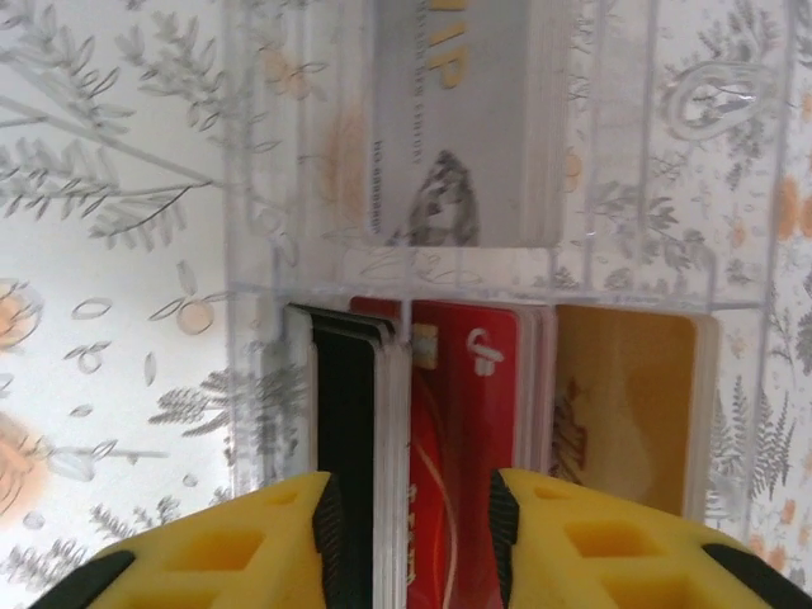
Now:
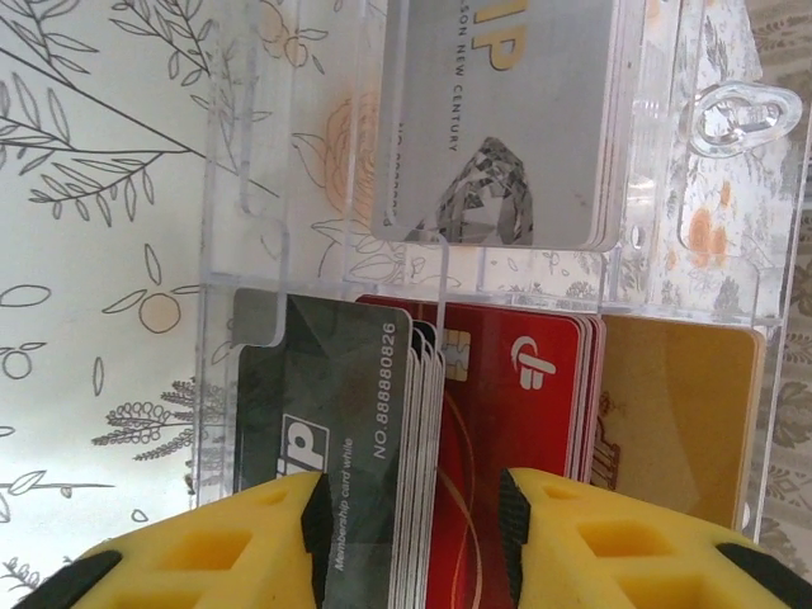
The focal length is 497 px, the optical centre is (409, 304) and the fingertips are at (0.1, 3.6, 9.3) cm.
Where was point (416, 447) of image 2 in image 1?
[387, 427]
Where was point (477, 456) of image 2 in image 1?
[448, 437]
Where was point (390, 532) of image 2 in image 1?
[370, 507]
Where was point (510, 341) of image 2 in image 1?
[466, 333]
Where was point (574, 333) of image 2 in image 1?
[514, 324]
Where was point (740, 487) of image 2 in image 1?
[688, 469]
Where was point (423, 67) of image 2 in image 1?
[390, 92]
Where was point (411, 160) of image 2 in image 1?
[387, 174]
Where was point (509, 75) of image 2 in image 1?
[455, 92]
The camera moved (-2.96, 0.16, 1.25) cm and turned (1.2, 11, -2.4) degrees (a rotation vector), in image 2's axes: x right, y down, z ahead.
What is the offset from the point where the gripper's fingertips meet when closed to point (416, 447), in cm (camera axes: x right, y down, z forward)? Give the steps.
In image 1: (387, 427)
Lens distortion: small
Without the rotation = (387, 427) rotated by (-1.2, -11, 2.4) degrees = (283, 439)
Shift in x = 283 - 416 = -133 px
Pixels from centre = 283 - 409 = -126 px
Depth = (focal length × move right - pixels from centre × move ahead) / shift = (497 × (-2.96) - (-126) × 1.25) / (-133) = (-1471.12 - (-157.5)) / (-133) = -1313.62 / (-133) = 9.9 cm
Right of the camera = (x - centre x) × depth / focal length = (416 - 409) × 9.9 / 497 = 0.1 cm
Down from the camera = (y - centre y) × depth / focal length = (447 - 304) × 9.9 / 497 = 2.8 cm
Offset = (right, down, depth) - fingertips = (0.1, 2.8, 9.9) - (0.1, 3.6, 9.3) = (0.0, -0.8, 0.6) cm
Between the fingers? maybe
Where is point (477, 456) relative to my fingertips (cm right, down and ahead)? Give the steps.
In image 1: (448, 437)
Lens distortion: small
Without the rotation = (448, 437) rotated by (-1.2, -11, 2.4) degrees = (346, 448)
Shift in x = 346 - 477 = -131 px
Pixels from centre = 346 - 409 = -63 px
Depth = (focal length × move right - pixels from centre × move ahead) / shift = (497 × (-2.96) - (-63) × 1.25) / (-131) = (-1471.12 - (-78.75)) / (-131) = -1392.37 / (-131) = 10.6 cm
Right of the camera = (x - centre x) × depth / focal length = (477 - 409) × 10.6 / 497 = 1.5 cm
Down from the camera = (y - centre y) × depth / focal length = (456 - 304) × 10.6 / 497 = 3.2 cm
Offset = (right, down, depth) - fingertips = (1.5, 3.2, 10.6) - (0.1, 3.6, 9.3) = (1.4, -0.4, 1.3) cm
Between the fingers? maybe
